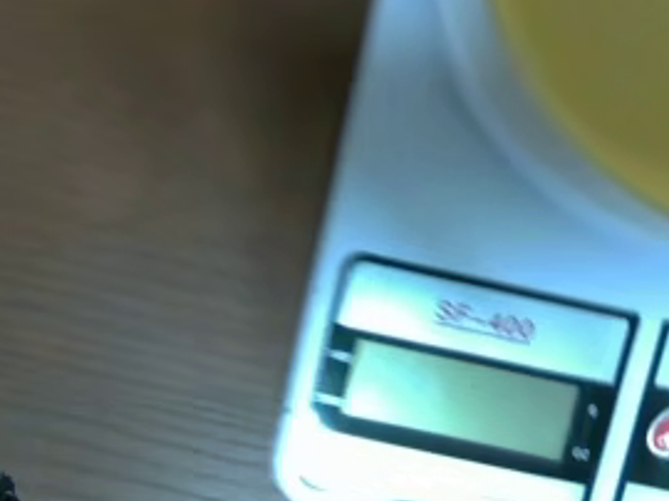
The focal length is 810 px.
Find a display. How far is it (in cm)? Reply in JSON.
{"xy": [427, 393], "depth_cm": 18.2}
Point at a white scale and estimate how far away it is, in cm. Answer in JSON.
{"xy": [541, 338], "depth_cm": 18.2}
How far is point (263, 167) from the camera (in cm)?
20.0
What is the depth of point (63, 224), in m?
0.198
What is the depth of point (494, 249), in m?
0.180
